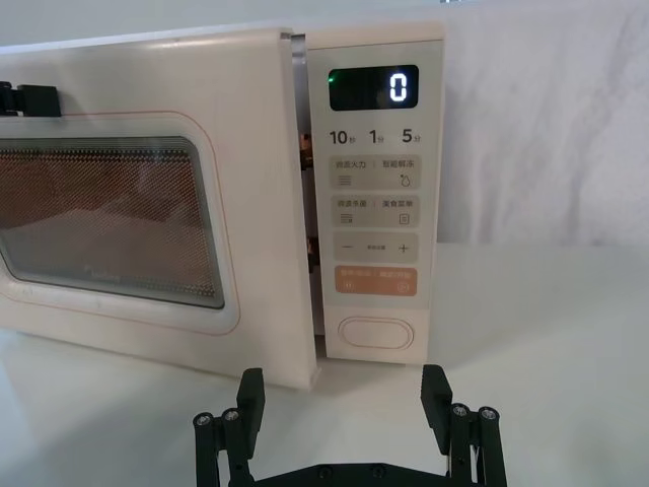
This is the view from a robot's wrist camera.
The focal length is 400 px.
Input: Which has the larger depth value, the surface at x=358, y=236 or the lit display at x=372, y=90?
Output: surface at x=358, y=236
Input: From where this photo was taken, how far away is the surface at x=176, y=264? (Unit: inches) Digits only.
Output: 11.2
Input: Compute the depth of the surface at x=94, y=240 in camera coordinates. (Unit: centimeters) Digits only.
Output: 29.7
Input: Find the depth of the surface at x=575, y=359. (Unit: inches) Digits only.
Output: 13.0
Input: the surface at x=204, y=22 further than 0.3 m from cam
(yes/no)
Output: yes
